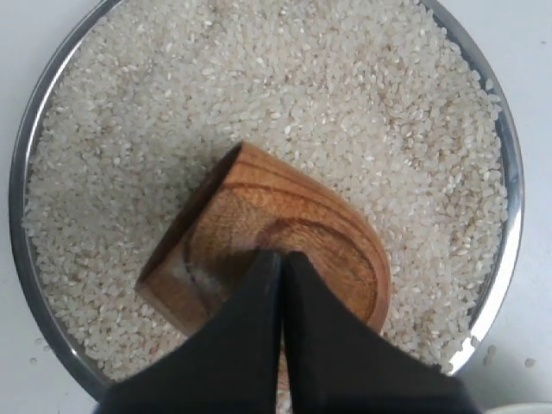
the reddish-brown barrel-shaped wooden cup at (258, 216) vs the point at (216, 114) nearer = the reddish-brown barrel-shaped wooden cup at (258, 216)
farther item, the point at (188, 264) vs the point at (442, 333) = the point at (442, 333)
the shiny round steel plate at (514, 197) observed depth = 0.18 m
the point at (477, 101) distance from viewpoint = 0.19 m
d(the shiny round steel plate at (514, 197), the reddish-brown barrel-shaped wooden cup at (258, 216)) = 0.12 m
